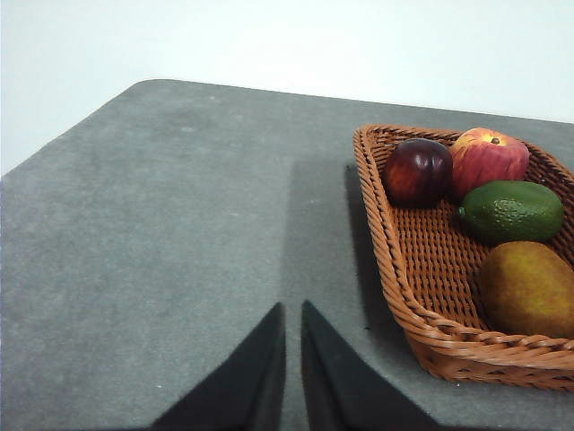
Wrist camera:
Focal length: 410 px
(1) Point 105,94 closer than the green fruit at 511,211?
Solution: No.
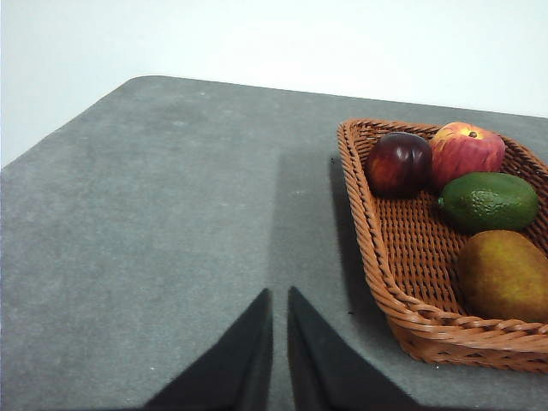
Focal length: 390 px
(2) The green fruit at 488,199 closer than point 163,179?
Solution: Yes.
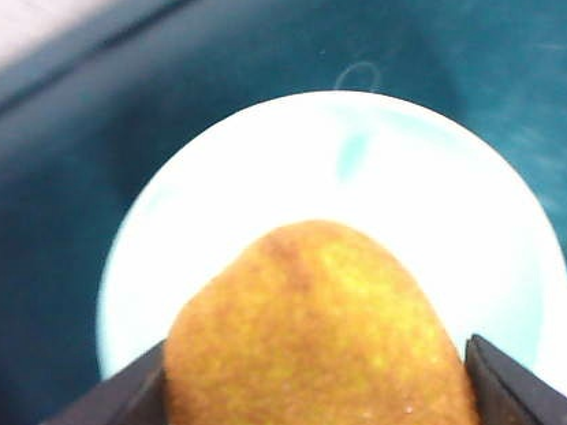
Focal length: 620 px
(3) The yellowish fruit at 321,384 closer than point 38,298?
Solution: Yes.
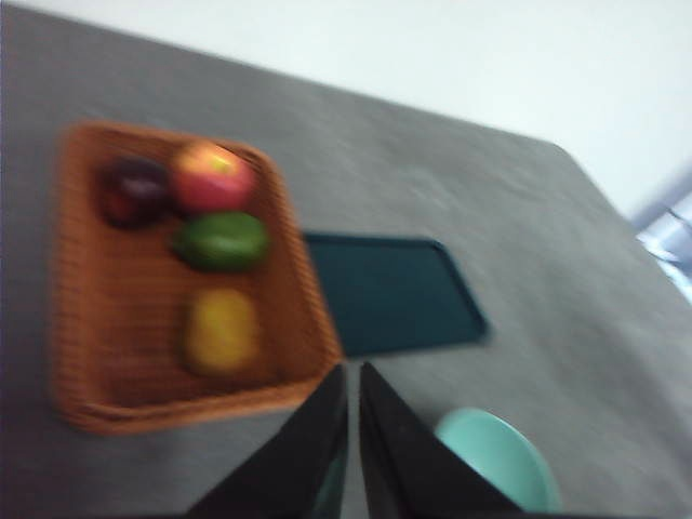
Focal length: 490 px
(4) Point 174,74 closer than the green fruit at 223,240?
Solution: No.
